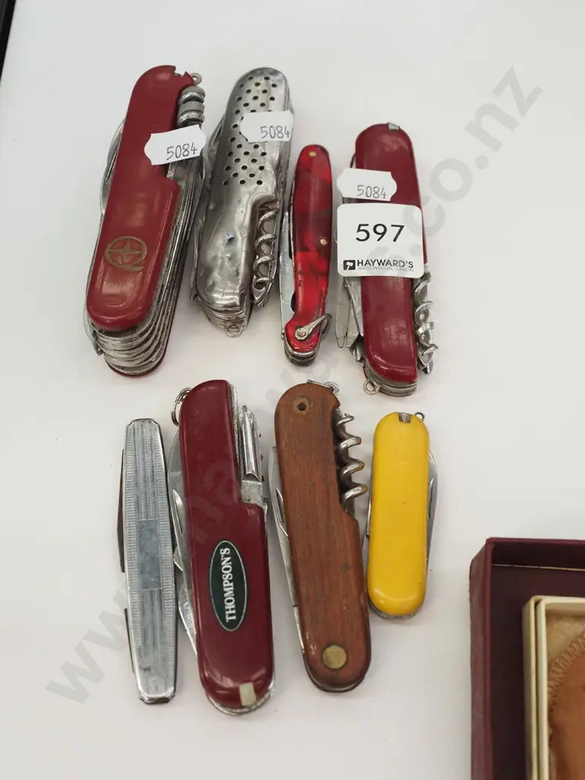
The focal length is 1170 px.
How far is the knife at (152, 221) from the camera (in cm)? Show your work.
Opposite edges: (173, 66), (112, 371)
Physical span across the line of sight: about 9.5 cm
Apparent span = sqrt((173 - 112)^2 + (371 - 66)^2) = 311 px
Distance = focal length * physical span / apparent span = 1170 * 9.5 / 311 = 35.7 cm
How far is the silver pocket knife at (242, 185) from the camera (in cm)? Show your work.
Opposite edges: (257, 68), (228, 335)
Physical span across the line of sight: about 8.4 cm
Apparent span = sqrt((257 - 228)^2 + (335 - 68)^2) = 269 px
Distance = focal length * physical span / apparent span = 1170 * 8.4 / 269 = 36.5 cm
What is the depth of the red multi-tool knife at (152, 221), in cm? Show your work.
Opposite edges: (173, 67), (115, 373)
Physical span across the line of sight: about 9.5 cm
Apparent span = sqrt((173 - 115)^2 + (373 - 67)^2) = 311 px
Distance = focal length * physical span / apparent span = 1170 * 9.5 / 311 = 35.7 cm
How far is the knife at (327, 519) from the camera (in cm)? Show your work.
Opposite edges: (315, 382), (323, 691)
Physical span across the line of sight: about 8.5 cm
Apparent span = sqrt((323 - 315)^2 + (691 - 382)^2) = 309 px
Distance = focal length * physical span / apparent span = 1170 * 8.5 / 309 = 32.2 cm
